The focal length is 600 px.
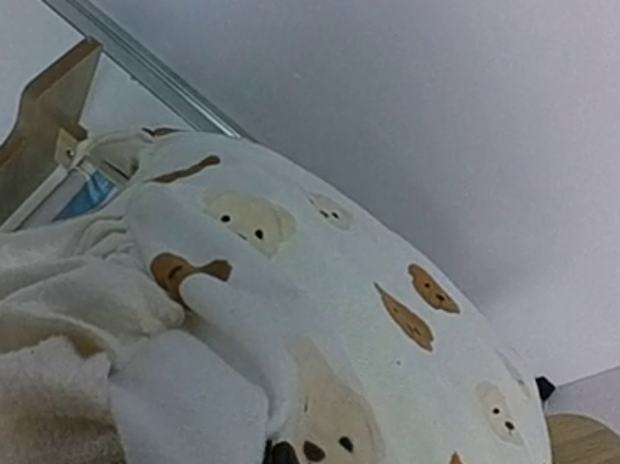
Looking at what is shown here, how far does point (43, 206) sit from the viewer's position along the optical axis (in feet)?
1.403

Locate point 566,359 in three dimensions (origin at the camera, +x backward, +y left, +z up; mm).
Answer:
(-725, -330, -169)

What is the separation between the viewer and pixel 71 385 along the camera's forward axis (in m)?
0.098

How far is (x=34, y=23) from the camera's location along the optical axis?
0.526m

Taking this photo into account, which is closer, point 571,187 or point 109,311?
point 109,311

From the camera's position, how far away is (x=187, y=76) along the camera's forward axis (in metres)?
0.620

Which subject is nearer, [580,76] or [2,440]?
[2,440]

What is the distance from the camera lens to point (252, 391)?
0.107 meters

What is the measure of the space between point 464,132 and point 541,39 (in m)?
0.122

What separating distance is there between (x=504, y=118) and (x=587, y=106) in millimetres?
77

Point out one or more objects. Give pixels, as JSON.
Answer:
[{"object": "quilt", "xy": [338, 319]}]

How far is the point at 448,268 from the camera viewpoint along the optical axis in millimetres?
684

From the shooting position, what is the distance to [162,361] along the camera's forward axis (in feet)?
0.348

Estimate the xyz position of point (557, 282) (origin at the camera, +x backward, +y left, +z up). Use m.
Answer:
(-0.638, -0.276, -0.060)

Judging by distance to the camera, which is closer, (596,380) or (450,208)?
(450,208)

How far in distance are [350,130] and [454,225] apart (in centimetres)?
15.3

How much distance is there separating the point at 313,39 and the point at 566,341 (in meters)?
0.475

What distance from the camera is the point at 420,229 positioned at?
0.656 meters
